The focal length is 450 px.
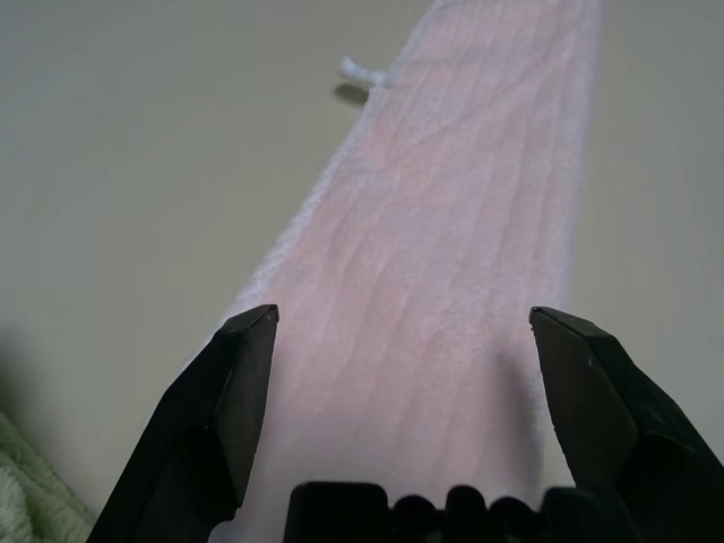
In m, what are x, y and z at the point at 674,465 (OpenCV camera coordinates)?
(0.049, 0.029, 0.069)

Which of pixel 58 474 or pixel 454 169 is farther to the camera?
pixel 454 169

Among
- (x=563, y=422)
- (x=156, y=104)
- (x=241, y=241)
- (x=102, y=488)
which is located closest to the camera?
(x=563, y=422)

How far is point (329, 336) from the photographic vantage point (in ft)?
0.57

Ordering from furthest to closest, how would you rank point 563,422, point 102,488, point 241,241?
point 241,241
point 102,488
point 563,422

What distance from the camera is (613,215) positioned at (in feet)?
0.64

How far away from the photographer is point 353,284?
18.9 centimetres

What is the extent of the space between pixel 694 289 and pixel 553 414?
0.11 metres

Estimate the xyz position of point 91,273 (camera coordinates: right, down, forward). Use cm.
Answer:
(-13.3, -0.3, 21.5)

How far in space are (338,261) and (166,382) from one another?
84mm

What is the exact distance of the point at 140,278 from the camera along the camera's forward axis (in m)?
0.21

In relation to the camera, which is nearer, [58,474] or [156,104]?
[58,474]

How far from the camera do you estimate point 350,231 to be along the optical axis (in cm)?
20.0

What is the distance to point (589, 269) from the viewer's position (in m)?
0.18

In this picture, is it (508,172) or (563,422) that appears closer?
(563,422)

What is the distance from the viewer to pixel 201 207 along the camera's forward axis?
23.4 cm

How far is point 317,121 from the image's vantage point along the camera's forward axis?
0.27 meters

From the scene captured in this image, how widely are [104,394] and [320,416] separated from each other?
88mm

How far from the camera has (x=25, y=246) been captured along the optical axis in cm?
23.4

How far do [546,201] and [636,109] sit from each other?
3.64 inches

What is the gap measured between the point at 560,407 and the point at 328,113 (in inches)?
8.80

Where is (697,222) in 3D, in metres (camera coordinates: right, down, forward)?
(0.142, -0.024, 0.187)
